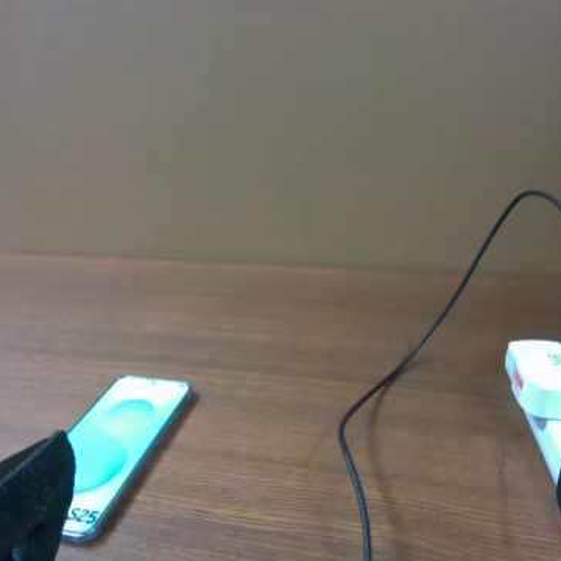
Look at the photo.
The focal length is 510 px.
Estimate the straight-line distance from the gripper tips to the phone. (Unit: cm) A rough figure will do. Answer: Around 32 cm
